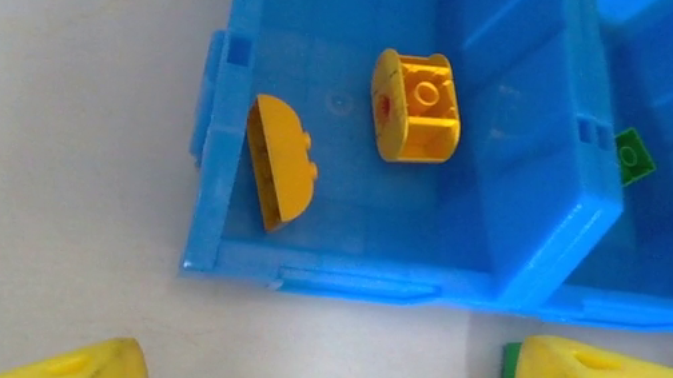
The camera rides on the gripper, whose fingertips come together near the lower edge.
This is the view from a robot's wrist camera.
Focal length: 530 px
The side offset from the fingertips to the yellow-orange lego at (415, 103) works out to 5 cm right.
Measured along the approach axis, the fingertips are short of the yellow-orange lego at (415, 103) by 19 cm.
